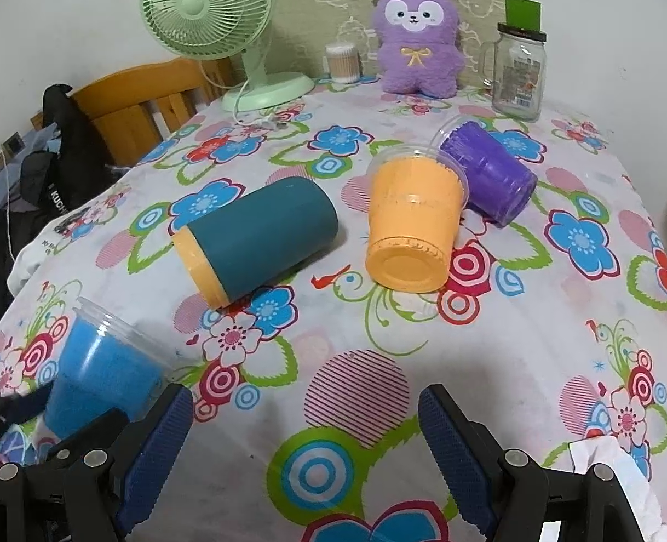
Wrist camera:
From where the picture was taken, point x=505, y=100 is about 39.8 centimetres away.
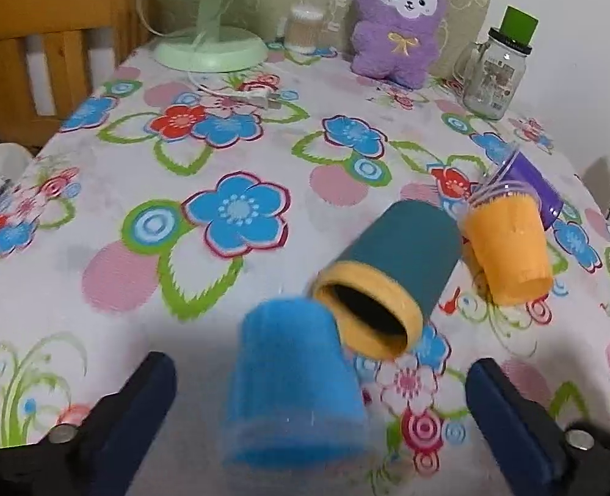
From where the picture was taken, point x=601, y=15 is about 45.5 centimetres away.
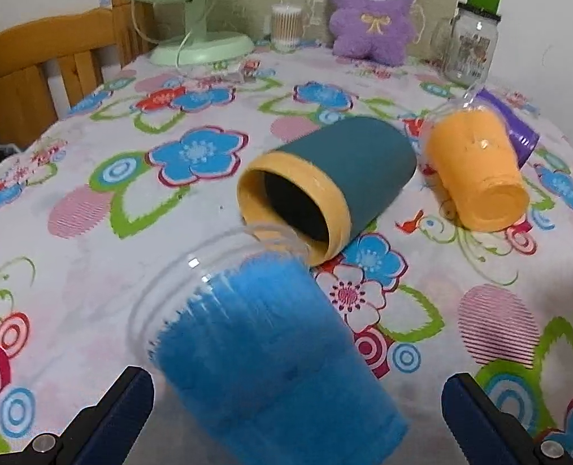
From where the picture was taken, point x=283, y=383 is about 8.9 centimetres away.
